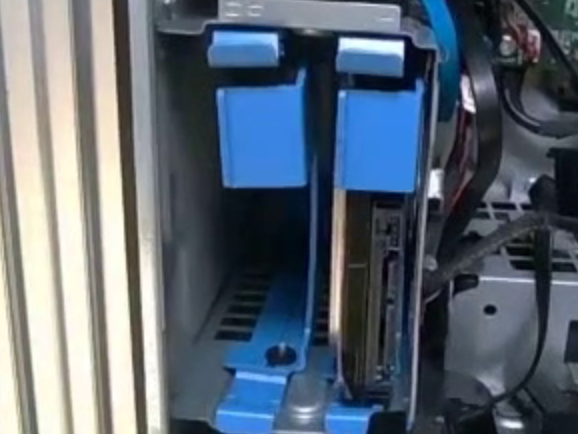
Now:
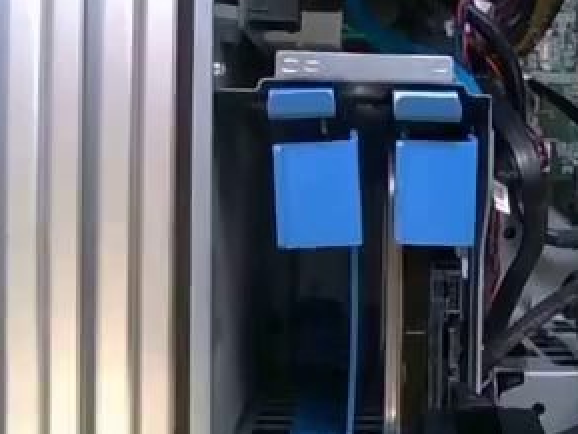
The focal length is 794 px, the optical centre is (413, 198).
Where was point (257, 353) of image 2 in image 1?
[239, 225]
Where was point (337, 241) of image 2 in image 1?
[280, 182]
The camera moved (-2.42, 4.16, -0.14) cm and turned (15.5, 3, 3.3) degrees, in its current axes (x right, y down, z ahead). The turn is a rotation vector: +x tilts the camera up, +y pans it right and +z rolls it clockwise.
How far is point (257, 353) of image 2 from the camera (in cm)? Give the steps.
Match in image 1: (239, 225)
Lens distortion: small
With the camera's turn undone = (239, 225) rotated by (-15.5, -3, -3.3) degrees = (193, 462)
Disparity in y = 462 - 353 = 109 px
Pixels from centre = 462 - 198 = 264 px
Depth = (focal length · move down - pixels from centre · move ahead) / disparity = (794 · 4.16 - 264 · (-0.14)) / 109 = (3303.04 - (-36.96)) / 109 = 3340 / 109 = 30.6 cm
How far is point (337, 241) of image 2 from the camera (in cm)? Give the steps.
Match in image 1: (280, 182)
Lens distortion: small
With the camera's turn undone = (280, 182) rotated by (-15.5, -3, -3.3) degrees = (237, 411)
Disparity in y = 411 - 241 = 170 px
Pixels from centre = 411 - 198 = 213 px
Depth = (focal length · move down - pixels from centre · move ahead) / disparity = (794 · 4.16 - 213 · (-0.14)) / 170 = (3303.04 - (-29.82)) / 170 = 3332.86 / 170 = 19.6 cm
